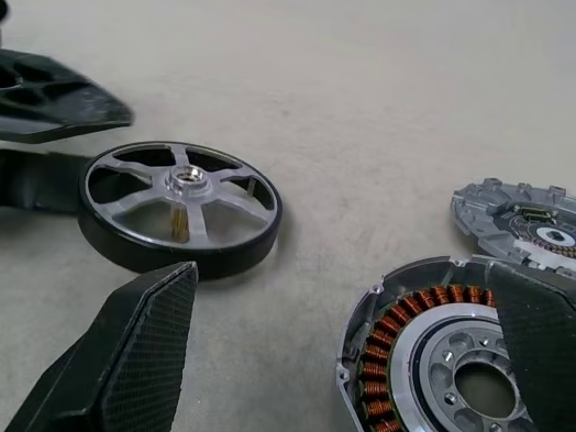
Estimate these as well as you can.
> What's the depth to the spot at pixel column 310, row 117? Answer in a sentence.
From the viewpoint of this photo, the spot at pixel column 310, row 117 is 26.3 centimeters away.
> Now determine: the spot at pixel column 321, row 378 or the spot at pixel column 257, row 118, which is farther from the camera? Answer in a sentence.
Given the spot at pixel column 321, row 378 and the spot at pixel column 257, row 118, the farther one from the lens is the spot at pixel column 257, row 118.
> Guess how far the spot at pixel column 53, row 279 is from the lens. Answer in a sentence.
The spot at pixel column 53, row 279 is at a depth of 17.3 centimeters.
> At what distance from the camera does the spot at pixel column 168, row 208 appear? Answer in a sentence.
Seen from the camera, the spot at pixel column 168, row 208 lies at a depth of 18.8 centimeters.
> Which one is farther, camera-wise: the spot at pixel column 263, row 303 or the spot at pixel column 363, row 389? Answer in a sentence.
Checking the spot at pixel column 263, row 303 against the spot at pixel column 363, row 389, the farther from the camera turns out to be the spot at pixel column 263, row 303.
> Estimate the distance that separates the spot at pixel column 168, row 208 and the spot at pixel column 321, row 378. Answer in a sentence.
The actual distance between the spot at pixel column 168, row 208 and the spot at pixel column 321, row 378 is close to 9.5 centimeters.
